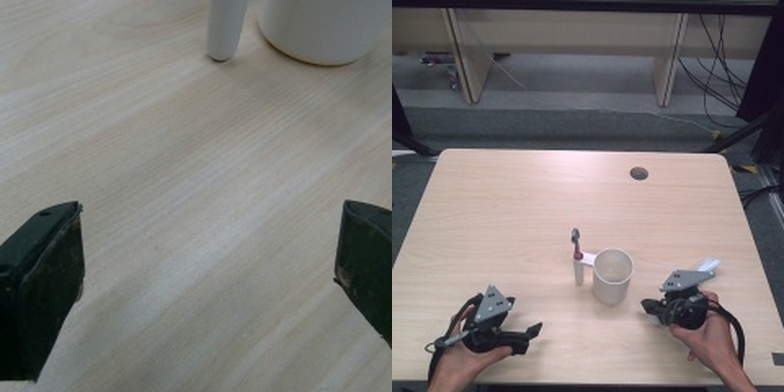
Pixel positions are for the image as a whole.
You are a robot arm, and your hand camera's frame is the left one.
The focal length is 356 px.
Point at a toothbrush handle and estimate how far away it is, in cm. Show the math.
Location: (224, 26)
Edge pixels: (207, 28), (240, 31)
Apparent span = sqrt((240 - 207)^2 + (31 - 28)^2) = 33 px
Physical span ≈ 1.7 cm
Depth = focal length * physical span / apparent span = 356 * 1.7 / 33 = 18.3 cm
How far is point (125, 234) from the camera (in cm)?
13.6
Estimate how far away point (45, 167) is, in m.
0.150
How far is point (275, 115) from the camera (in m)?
0.178
